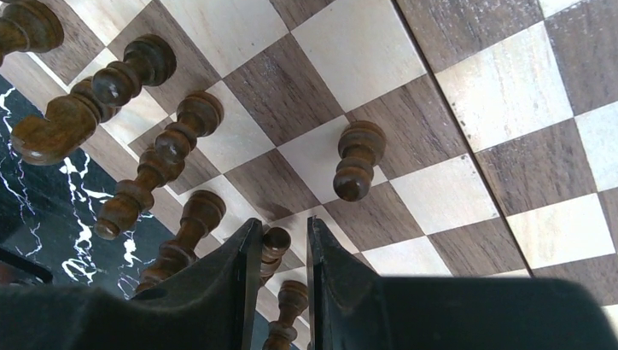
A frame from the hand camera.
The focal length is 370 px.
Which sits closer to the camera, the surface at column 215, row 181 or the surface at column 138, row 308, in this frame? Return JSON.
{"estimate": "surface at column 138, row 308"}
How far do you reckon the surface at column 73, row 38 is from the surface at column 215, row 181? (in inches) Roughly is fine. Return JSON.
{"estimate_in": 3}
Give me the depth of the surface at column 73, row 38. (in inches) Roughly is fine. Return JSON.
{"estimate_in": 5}
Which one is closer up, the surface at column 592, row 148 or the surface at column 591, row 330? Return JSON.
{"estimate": "surface at column 591, row 330"}
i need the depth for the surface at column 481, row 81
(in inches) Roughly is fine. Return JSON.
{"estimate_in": 4}
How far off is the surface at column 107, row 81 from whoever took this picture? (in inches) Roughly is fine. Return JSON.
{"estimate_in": 4}
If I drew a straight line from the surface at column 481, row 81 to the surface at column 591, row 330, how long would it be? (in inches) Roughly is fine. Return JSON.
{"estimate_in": 3}
